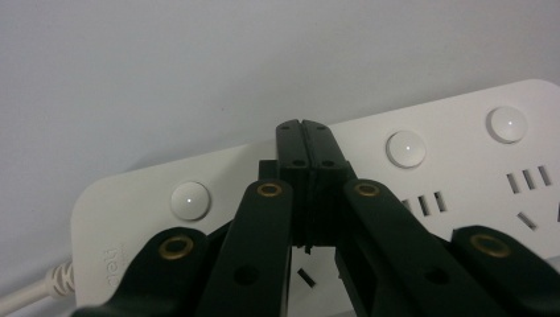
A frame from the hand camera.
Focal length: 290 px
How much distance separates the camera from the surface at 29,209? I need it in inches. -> 5.4 in
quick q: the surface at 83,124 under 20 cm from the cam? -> yes
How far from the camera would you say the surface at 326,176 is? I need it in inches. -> 3.0 in
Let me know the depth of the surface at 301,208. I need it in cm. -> 7.8 cm
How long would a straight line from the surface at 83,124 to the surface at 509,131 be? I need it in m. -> 0.193 m
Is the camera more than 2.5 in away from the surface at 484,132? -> yes
